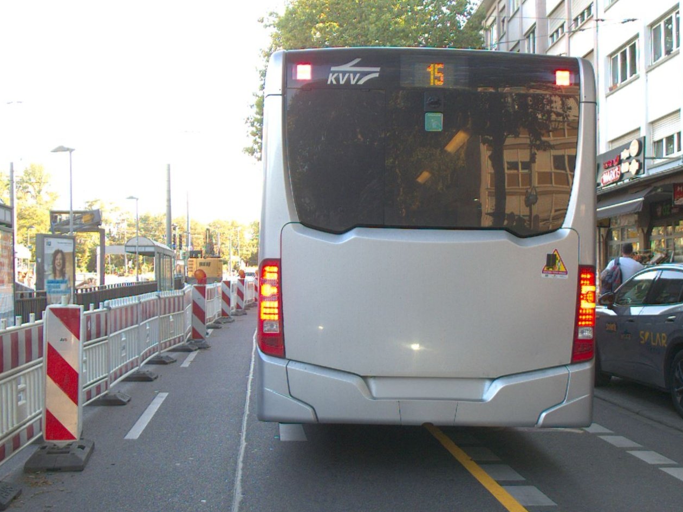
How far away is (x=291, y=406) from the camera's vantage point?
6.24 metres

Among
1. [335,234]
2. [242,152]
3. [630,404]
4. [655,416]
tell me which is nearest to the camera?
[335,234]

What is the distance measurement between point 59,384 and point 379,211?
2868 millimetres

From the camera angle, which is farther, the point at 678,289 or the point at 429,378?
the point at 678,289

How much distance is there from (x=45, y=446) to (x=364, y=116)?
11.4ft

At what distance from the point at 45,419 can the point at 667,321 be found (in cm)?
654

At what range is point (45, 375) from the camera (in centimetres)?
693

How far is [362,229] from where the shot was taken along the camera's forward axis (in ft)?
20.4

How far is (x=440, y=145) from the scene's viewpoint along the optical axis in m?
6.26

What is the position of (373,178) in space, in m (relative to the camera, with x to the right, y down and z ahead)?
(0.23, -0.53, 6.25)

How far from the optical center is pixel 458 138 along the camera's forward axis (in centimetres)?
627

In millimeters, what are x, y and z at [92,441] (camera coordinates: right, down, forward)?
(-2073, 1472, 7296)

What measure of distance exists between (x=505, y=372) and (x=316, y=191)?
1835 millimetres

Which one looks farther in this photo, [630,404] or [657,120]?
[657,120]

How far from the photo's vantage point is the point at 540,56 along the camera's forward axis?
6414 millimetres

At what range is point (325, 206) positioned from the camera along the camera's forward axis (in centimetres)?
626

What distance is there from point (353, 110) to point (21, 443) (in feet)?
11.3

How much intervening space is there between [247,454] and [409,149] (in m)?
2.39

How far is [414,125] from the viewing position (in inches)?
247

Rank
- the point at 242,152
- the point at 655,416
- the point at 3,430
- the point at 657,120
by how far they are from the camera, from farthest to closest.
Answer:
the point at 242,152, the point at 657,120, the point at 655,416, the point at 3,430

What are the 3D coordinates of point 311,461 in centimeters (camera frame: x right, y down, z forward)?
(-21, 135, 602)

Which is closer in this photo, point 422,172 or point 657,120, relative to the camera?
point 422,172

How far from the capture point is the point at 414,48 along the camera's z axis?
6381 millimetres
